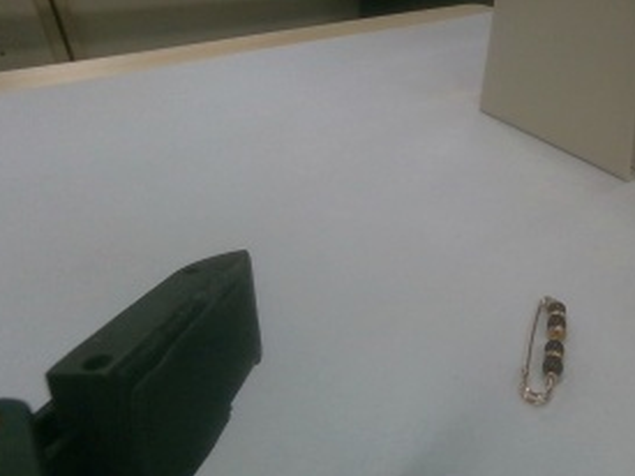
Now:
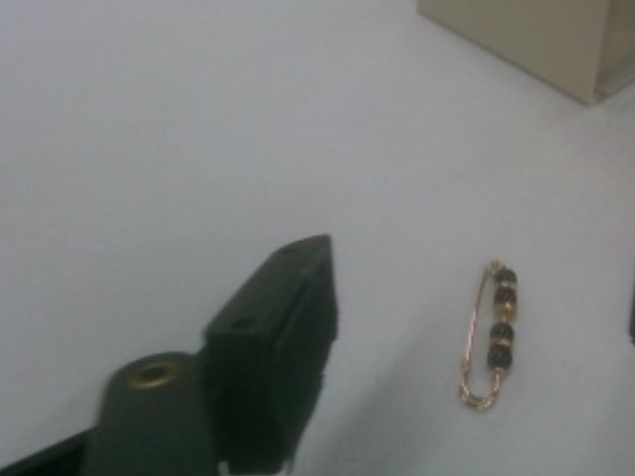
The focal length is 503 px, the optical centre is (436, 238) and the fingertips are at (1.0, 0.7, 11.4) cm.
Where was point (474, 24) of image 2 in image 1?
[527, 117]
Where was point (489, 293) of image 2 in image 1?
[543, 320]
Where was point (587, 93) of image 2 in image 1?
[625, 170]
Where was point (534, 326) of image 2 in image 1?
[584, 347]
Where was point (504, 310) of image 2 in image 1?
[555, 331]
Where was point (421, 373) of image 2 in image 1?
[482, 377]
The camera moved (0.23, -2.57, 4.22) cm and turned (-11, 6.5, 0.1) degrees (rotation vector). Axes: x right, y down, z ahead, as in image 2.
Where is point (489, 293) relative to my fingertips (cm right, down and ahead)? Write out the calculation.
Same point in image 1: (543, 320)
Lens distortion: small
With the camera's turn undone = (543, 320) rotated by (11, -6.5, -0.1) degrees = (483, 222)
Shift in y = 222 − 293 = -71 px
Pixels from centre = 222 − 238 = -16 px
Depth = (focal length × move down − pixels from centre × move ahead) ÷ shift = (503 × (-2.57) − (-16) × 4.22) ÷ (-71) = (-1292.71 − (-67.52)) ÷ (-71) = -1225.19 ÷ (-71) = 17.3 cm
Right of the camera = (x − centre x) × depth ÷ focal length = (489 − 436) × 17.3 ÷ 503 = 1.8 cm
Down from the camera = (y − centre y) × depth ÷ focal length = (293 − 238) × 17.3 ÷ 503 = 1.9 cm
Offset = (right, down, depth) − fingertips = (1.8, 1.9, 17.3) − (1.0, 0.7, 11.4) = (0.8, 1.2, 5.9) cm
Would closing now pinch that exact spot? no
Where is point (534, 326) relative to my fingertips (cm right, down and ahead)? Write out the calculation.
Same point in image 1: (584, 347)
Lens distortion: small
With the camera's turn undone = (584, 347) rotated by (11, -6.5, -0.1) degrees = (521, 247)
Shift in y = 247 − 326 = -79 px
Pixels from centre = 247 − 238 = 9 px
Depth = (focal length × move down − pixels from centre × move ahead) ÷ shift = (503 × (-2.57) − 9 × 4.22) ÷ (-79) = (-1292.71 − 37.98) ÷ (-79) = -1330.69 ÷ (-79) = 16.8 cm
Right of the camera = (x − centre x) × depth ÷ focal length = (534 − 436) × 16.8 ÷ 503 = 3.3 cm
Down from the camera = (y − centre y) × depth ÷ focal length = (326 − 238) × 16.8 ÷ 503 = 2.9 cm
Offset = (right, down, depth) − fingertips = (3.3, 2.9, 16.8) − (1.0, 0.7, 11.4) = (2.3, 2.2, 5.4) cm
Would closing now pinch that exact spot? no
